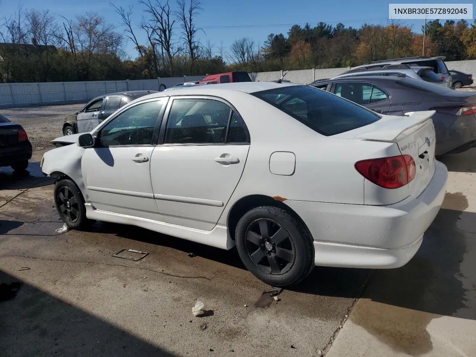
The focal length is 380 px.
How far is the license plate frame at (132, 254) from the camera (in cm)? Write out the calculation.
Endpoints: (112, 256), (148, 253)
Actual span: about 39.1 cm
Apparent span = sqrt((148 - 112)^2 + (256 - 253)^2) = 36 px
Distance from the camera = focal length * actual span / apparent span = 380 * 39.1 / 36 = 412.7 cm
